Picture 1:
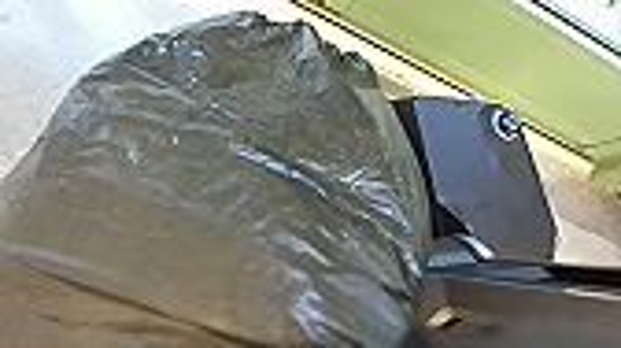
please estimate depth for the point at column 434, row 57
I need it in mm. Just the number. 855
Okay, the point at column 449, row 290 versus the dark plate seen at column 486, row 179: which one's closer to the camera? point at column 449, row 290
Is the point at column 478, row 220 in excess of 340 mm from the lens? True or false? true
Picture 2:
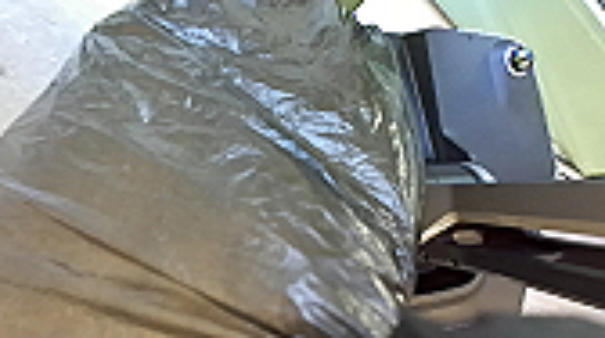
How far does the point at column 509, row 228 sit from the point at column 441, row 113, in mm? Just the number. 303
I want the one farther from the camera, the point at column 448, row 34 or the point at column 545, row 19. point at column 545, row 19
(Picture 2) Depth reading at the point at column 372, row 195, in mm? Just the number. 138
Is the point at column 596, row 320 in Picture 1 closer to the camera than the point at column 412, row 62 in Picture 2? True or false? true
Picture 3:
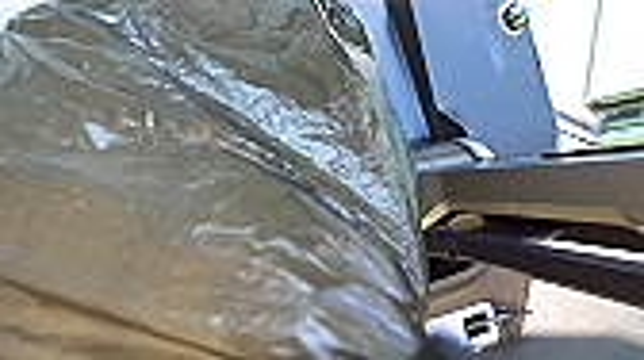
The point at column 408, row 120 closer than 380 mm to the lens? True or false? false
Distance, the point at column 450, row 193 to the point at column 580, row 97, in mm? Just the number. 1026
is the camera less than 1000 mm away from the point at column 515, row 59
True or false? true
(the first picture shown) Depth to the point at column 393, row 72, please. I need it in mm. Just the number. 857
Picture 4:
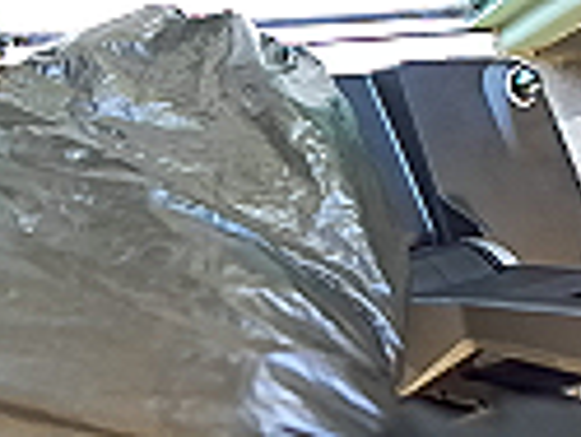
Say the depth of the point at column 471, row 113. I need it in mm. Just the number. 568
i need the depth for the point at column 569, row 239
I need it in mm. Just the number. 571
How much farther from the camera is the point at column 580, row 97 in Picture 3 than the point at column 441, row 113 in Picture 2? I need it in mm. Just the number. 483
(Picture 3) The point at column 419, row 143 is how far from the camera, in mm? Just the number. 505
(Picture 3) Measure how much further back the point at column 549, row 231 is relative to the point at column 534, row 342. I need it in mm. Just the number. 167
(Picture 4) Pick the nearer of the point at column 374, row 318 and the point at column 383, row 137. point at column 374, row 318
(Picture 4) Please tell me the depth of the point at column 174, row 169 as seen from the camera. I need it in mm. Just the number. 157
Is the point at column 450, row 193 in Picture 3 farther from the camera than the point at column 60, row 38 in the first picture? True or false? false
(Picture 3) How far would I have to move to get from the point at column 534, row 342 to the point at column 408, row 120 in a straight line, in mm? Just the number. 470
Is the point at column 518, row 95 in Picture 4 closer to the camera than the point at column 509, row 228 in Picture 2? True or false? false
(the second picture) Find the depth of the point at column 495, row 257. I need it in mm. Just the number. 254
